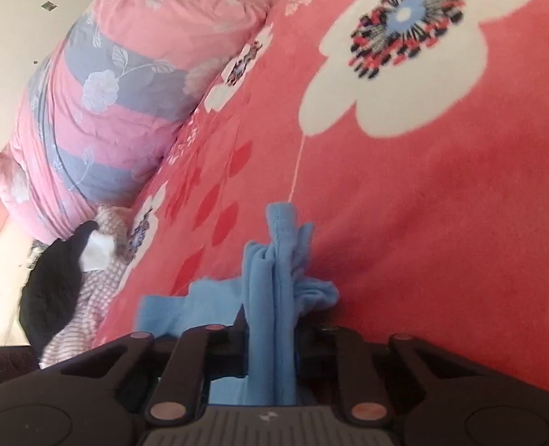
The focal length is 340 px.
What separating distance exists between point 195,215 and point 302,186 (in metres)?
0.217

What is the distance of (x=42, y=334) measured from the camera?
57.9cm

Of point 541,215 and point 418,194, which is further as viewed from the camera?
point 418,194

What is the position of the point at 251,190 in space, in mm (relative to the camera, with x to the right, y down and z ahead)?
(-20, -28, 299)

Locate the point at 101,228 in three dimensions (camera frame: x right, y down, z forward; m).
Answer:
(-0.391, 0.010, 0.710)

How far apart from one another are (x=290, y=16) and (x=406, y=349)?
1.901 feet

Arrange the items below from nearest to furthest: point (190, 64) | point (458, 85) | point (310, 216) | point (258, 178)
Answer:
point (458, 85), point (310, 216), point (258, 178), point (190, 64)

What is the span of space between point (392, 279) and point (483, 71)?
10.7 centimetres

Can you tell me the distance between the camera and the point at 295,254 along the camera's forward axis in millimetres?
124

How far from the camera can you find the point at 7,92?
124.0cm

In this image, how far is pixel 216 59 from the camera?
0.723m

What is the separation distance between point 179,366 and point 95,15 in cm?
98.3

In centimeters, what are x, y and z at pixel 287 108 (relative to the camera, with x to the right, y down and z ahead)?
(1.2, -10.9, 31.6)

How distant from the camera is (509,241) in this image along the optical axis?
0.089 metres

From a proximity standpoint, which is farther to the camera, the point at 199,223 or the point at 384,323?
the point at 199,223

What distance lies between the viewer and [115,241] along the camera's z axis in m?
0.682

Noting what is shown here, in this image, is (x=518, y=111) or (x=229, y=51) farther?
(x=229, y=51)

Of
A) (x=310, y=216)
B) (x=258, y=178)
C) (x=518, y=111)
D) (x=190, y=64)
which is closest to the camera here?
(x=518, y=111)

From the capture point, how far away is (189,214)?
0.427 metres

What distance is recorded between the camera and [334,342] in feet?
0.297

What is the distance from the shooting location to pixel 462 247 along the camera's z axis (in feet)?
0.341

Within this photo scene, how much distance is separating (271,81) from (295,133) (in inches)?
6.58

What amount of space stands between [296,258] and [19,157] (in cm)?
110.2
